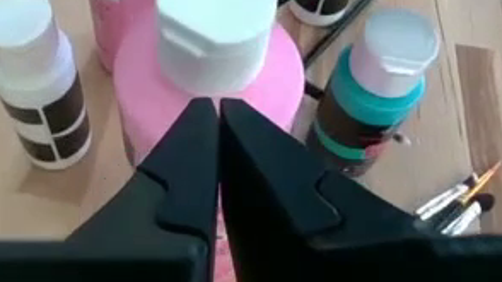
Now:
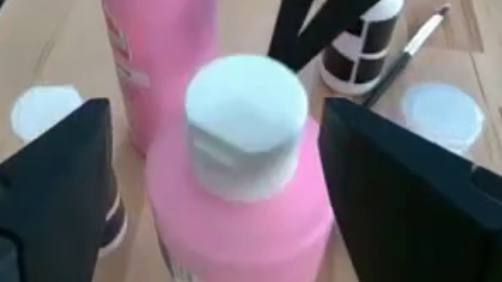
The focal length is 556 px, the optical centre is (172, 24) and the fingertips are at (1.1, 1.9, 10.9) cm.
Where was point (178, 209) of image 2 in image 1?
[145, 102]
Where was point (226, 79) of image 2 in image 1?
out of view
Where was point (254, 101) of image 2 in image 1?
out of view
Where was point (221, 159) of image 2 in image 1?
[191, 50]
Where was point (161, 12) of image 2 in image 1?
out of view
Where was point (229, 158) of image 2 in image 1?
[199, 49]
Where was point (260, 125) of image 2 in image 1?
[231, 19]
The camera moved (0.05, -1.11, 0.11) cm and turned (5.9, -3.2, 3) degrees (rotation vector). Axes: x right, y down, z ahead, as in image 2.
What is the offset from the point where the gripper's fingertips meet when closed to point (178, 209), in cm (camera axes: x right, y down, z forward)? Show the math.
Same point in image 1: (145, 102)
Lens distortion: small
Corrected for the turn = (145, 102) rotated by (-5.9, 3.2, -3) degrees = (182, 162)
Shift in y = 162 − 209 = -47 px
Pixels from centre = 162 − 24 = 138 px
Depth = (focal length × move down − pixels from centre × move ahead) ÷ shift = (556 × (-1.11) − 138 × 0.11) ÷ (-47) = (-617.16 − 15.18) ÷ (-47) = -632.34 ÷ (-47) = 13.5 cm
Right of the camera = (x − centre x) × depth ÷ focal length = (178 − 172) × 13.5 ÷ 556 = 0.1 cm
Down from the camera = (y − centre y) × depth ÷ focal length = (209 − 24) × 13.5 ÷ 556 = 4.5 cm
From the fingertips = (right, down, depth) − fingertips = (0.1, 4.5, 13.5) − (1.1, 1.9, 10.9) = (-1.0, 2.6, 2.6) cm
Is that point where the fingertips would close? no
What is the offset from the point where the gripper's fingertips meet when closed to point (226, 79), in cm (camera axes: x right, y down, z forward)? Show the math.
Same point in image 1: out of view, so can't triangulate
Estimated depth ≈ 12.6 cm
Right of the camera = (x − centre x) × depth ÷ focal length = (226 − 172) × 12.6 ÷ 556 = 1.2 cm
Down from the camera = (y − centre y) × depth ÷ focal length = (79 − 24) × 12.6 ÷ 556 = 1.2 cm
From the fingertips = (right, down, depth) − fingertips = (1.2, 1.2, 12.6) − (1.1, 1.9, 10.9) = (0.1, -0.7, 1.7) cm
Is that point where the fingertips would close? no
